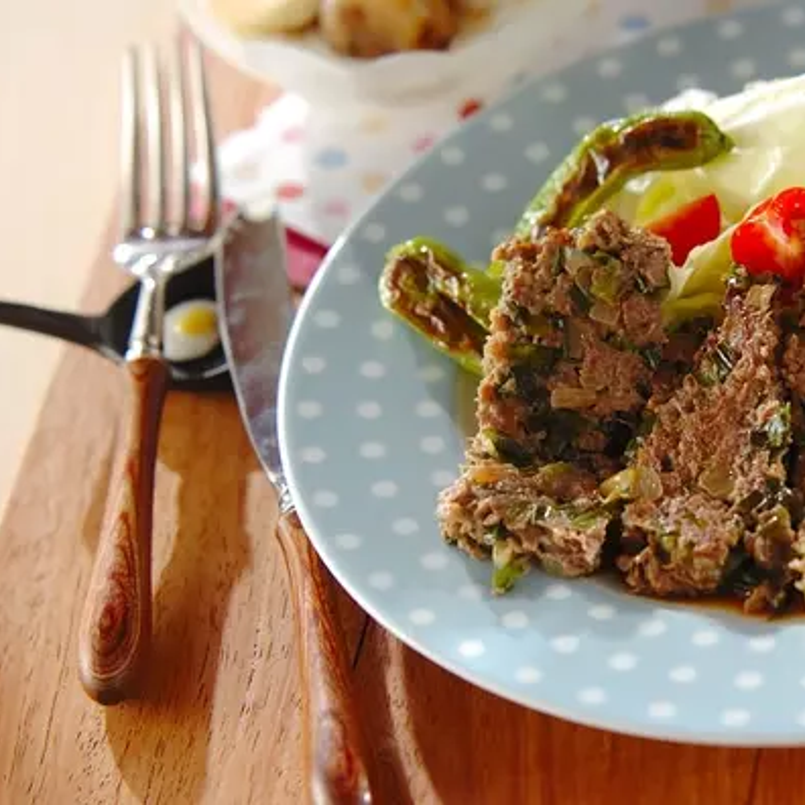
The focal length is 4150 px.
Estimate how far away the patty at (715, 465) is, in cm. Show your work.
Opposite edges: (747, 286), (703, 597)
True size ≈ 6.5 cm
Size in the image = √((747 − 703)² + (597 − 286)²) = 314 px
Distance from the camera = focal length × true size ÷ size in the image = 4150 × 6.5 ÷ 314 = 85.9 cm
